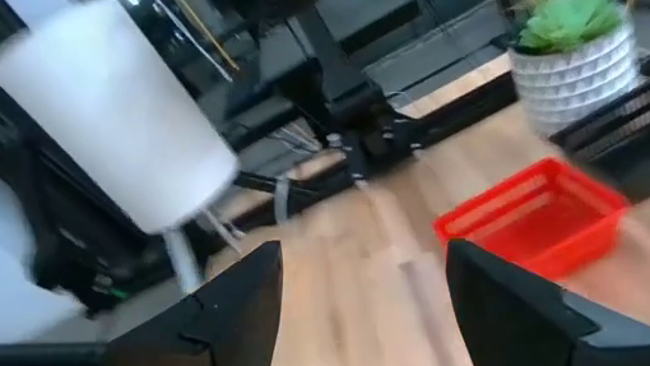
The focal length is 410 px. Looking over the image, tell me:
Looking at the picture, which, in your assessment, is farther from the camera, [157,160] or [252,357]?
[157,160]

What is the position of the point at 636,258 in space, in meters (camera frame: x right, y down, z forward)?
(0.291, 0.070, 0.378)

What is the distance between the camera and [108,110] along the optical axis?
0.45m

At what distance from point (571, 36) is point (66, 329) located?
10.946ft

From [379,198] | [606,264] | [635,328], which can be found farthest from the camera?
[379,198]

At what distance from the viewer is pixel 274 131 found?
44.00 inches

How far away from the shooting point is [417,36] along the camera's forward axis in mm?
3567

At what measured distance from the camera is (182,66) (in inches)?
136.89

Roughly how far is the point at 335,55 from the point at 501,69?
34.7 cm

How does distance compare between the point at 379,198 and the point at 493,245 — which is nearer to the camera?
the point at 493,245

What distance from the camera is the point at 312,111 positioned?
109.7 centimetres

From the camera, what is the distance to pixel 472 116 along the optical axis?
699 millimetres

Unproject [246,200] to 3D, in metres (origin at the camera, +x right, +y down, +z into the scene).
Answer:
(-0.162, 0.037, 0.860)

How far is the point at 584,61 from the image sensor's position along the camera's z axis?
1.548 feet

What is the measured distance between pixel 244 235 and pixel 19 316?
3068 mm

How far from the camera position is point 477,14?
3.59 meters

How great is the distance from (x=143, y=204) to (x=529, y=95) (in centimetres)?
51.1

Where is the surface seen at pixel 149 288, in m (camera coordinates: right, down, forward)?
(-0.344, 0.208, 0.811)

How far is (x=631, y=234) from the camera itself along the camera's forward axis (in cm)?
39.9

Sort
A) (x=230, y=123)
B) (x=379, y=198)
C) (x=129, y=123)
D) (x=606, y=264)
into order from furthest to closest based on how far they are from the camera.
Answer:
(x=230, y=123) > (x=379, y=198) > (x=129, y=123) > (x=606, y=264)

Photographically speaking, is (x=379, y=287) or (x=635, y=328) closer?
(x=635, y=328)

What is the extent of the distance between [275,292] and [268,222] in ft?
2.17
